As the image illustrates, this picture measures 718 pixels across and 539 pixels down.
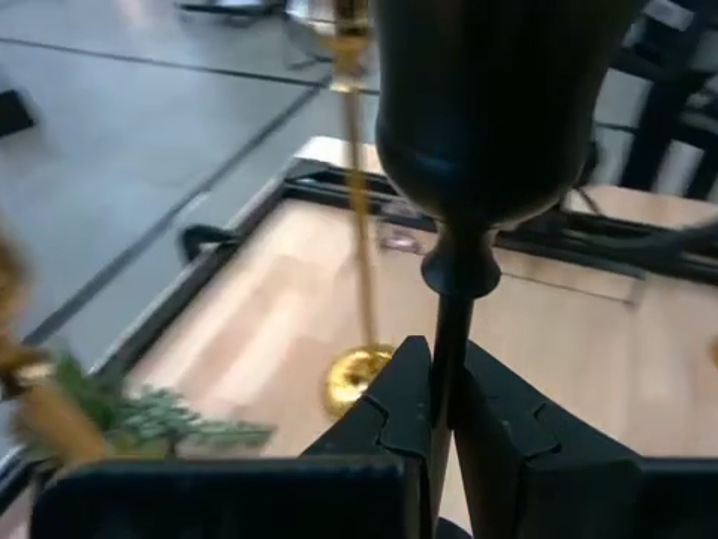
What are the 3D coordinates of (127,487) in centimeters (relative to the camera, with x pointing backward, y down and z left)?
(-3.7, 1.6, 1.7)

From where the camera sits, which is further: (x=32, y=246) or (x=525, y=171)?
(x=32, y=246)

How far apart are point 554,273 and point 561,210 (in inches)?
3.65

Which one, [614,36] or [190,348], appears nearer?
[614,36]

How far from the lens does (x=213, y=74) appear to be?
3.249 metres

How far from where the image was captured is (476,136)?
0.221 feet

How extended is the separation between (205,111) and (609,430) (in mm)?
2874

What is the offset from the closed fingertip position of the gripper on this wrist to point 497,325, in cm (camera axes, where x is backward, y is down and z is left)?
(-42.0, 4.2, -13.6)

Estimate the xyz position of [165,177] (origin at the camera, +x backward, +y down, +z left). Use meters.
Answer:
(-2.376, -0.437, 0.914)

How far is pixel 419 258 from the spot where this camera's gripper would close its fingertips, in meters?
0.508

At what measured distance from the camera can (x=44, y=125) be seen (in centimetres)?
281.8

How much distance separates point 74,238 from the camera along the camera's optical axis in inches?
81.66

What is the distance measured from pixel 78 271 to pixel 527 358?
6.219 ft

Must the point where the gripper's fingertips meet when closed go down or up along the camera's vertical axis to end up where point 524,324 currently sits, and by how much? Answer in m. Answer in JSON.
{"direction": "down", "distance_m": 0.041}

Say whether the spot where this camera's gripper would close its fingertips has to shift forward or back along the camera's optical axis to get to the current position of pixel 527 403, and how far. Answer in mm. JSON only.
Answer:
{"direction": "back", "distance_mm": 37}

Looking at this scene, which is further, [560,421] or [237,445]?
[237,445]

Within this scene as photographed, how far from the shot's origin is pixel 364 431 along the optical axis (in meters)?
0.065

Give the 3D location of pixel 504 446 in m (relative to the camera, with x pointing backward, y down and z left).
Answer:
(-0.064, 0.024, -0.020)

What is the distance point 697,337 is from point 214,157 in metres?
2.365

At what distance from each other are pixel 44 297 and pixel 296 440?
1.760 meters

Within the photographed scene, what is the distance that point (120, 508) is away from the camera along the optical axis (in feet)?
0.123

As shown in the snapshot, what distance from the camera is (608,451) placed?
0.058 m

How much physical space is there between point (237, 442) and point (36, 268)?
6.200ft

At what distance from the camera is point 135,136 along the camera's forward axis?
8.811 feet

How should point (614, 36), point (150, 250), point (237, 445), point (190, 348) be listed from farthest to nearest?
point (150, 250) > point (190, 348) > point (237, 445) > point (614, 36)

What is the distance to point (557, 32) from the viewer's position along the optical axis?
0.059 m

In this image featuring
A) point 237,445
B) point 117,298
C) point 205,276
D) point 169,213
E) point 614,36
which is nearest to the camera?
point 614,36
